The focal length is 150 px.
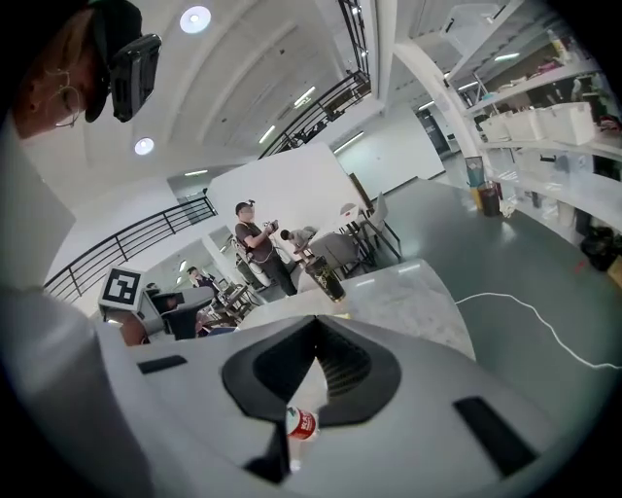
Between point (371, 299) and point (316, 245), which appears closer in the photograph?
point (371, 299)

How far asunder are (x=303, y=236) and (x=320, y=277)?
8.839ft

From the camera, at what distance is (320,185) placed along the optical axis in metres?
3.024

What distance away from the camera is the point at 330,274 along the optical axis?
52.9cm

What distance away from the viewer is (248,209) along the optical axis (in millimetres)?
2016

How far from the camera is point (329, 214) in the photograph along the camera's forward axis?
3.239 m

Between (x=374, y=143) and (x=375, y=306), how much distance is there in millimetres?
5272

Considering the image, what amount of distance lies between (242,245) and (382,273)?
1.905 metres

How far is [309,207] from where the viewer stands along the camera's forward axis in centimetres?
329.5

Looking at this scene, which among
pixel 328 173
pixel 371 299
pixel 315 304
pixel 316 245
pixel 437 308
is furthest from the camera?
pixel 328 173

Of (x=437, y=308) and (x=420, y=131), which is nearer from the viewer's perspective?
(x=437, y=308)

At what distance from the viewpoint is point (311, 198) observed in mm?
3199

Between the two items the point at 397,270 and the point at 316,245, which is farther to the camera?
the point at 316,245

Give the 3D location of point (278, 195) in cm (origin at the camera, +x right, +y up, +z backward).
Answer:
(-82.0, 121.7, -334.6)

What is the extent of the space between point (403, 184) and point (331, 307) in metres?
5.195

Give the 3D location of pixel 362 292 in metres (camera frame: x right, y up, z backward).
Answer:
(0.183, -0.172, -0.517)

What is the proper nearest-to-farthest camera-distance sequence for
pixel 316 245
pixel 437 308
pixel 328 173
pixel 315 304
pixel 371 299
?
pixel 437 308
pixel 371 299
pixel 315 304
pixel 316 245
pixel 328 173

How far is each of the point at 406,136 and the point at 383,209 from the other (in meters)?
4.114

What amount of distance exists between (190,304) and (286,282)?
6.493 ft

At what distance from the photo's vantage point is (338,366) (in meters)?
0.076

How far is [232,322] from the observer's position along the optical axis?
2380 millimetres

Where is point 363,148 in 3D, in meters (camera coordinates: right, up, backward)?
(1.667, 3.187, -4.133)

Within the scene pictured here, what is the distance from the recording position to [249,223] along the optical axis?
2.064 metres
